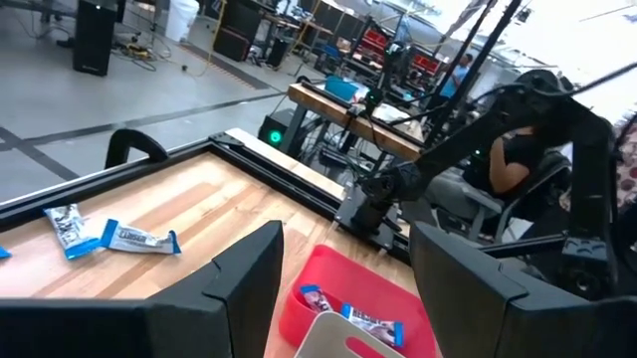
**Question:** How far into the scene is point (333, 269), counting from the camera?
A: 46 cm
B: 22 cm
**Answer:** A

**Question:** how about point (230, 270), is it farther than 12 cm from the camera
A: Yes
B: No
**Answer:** B

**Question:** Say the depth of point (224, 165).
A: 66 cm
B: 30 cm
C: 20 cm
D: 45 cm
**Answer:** A

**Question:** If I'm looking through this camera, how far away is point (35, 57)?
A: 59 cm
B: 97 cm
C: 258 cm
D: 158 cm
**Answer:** C

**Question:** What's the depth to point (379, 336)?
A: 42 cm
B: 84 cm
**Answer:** A

